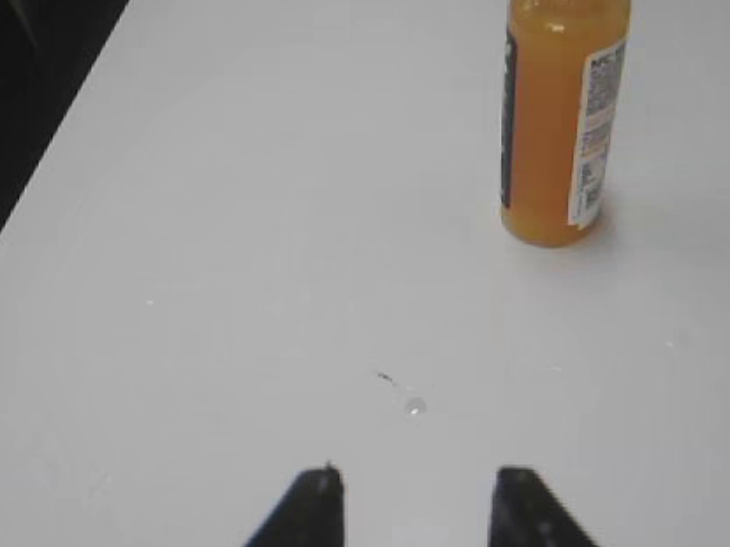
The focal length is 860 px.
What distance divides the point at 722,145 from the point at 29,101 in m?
0.579

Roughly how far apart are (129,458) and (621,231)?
0.270m

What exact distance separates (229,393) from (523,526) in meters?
0.326

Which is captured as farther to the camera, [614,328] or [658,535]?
[614,328]

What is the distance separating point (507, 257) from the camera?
17.63 inches

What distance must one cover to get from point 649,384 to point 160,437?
8.88 inches

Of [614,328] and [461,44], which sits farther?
[461,44]

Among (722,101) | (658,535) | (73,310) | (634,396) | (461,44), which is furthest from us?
(461,44)

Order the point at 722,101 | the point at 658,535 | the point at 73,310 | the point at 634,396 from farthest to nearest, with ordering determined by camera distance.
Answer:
the point at 722,101, the point at 73,310, the point at 634,396, the point at 658,535

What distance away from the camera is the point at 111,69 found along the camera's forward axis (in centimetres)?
59.0

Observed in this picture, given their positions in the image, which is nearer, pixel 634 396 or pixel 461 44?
pixel 634 396

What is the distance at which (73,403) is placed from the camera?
41.8 cm

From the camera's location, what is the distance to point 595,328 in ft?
1.355

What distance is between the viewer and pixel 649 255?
439mm

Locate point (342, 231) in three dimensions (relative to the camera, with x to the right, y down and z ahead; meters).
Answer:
(-0.012, -0.023, 0.472)

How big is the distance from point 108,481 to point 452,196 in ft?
0.761

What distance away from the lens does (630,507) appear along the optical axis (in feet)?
1.158

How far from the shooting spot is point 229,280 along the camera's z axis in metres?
0.458

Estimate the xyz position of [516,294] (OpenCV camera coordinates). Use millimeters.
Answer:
(76, 11, 432)

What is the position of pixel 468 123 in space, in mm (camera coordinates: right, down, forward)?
(62, -90, 519)

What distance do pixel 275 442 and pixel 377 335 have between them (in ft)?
0.242

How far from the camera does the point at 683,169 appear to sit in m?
0.476

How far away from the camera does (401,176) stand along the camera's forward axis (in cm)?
49.6
